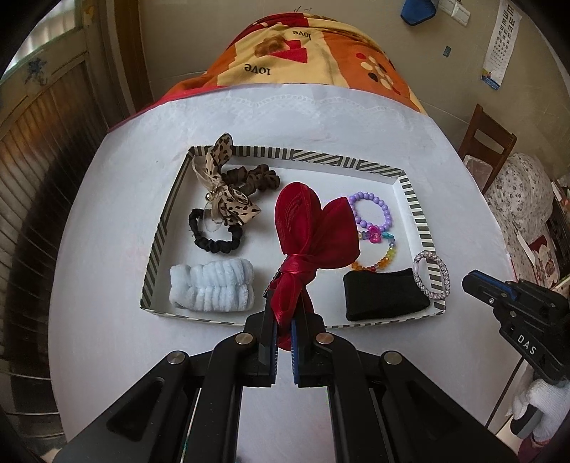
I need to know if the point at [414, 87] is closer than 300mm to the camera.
no
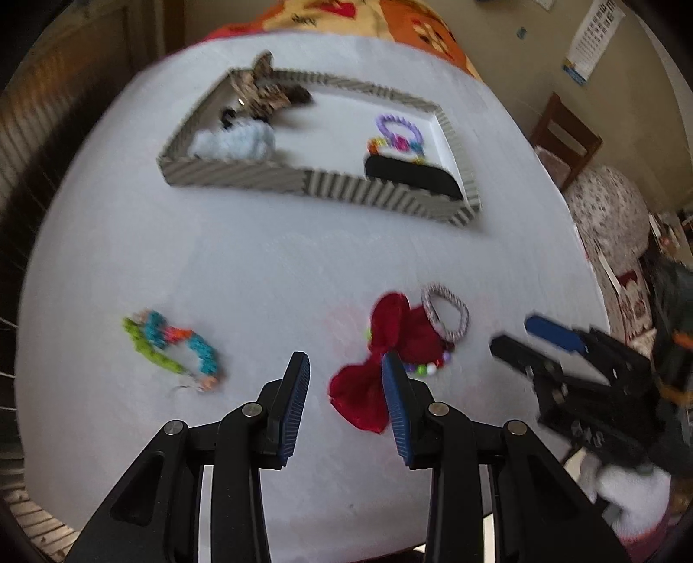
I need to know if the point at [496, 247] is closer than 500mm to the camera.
yes
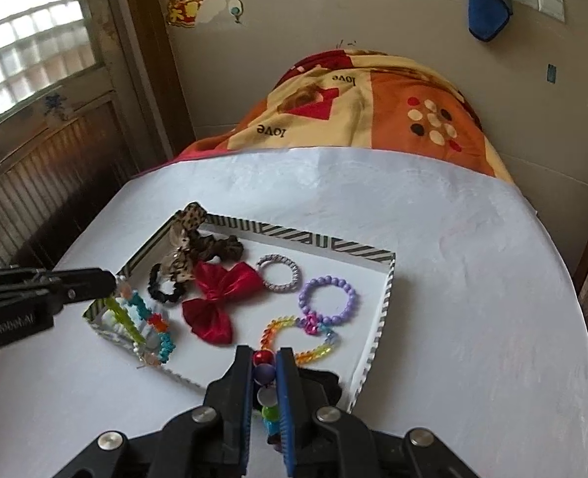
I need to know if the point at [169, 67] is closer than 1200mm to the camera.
yes
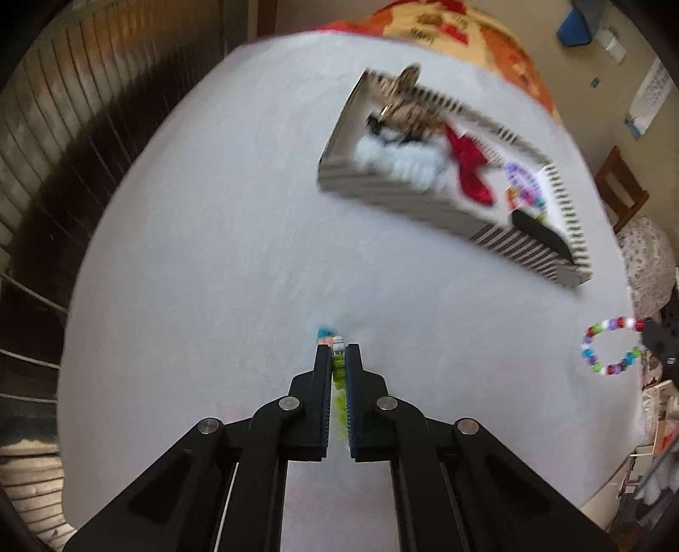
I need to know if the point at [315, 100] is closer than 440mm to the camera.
yes
